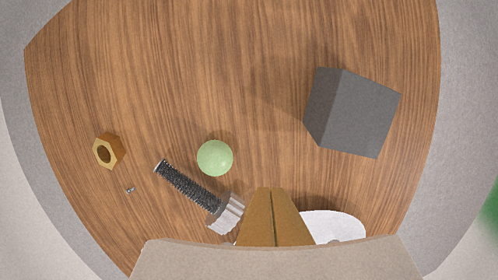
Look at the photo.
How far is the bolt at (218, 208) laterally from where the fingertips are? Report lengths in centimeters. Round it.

left: 4 centimeters

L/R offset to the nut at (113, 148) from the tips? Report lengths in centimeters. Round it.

left: 17 centimeters

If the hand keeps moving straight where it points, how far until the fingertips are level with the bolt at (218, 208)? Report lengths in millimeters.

53 millimeters

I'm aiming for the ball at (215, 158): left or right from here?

left

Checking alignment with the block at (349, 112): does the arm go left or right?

right

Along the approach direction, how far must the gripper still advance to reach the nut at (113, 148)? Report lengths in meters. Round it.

0.07 meters

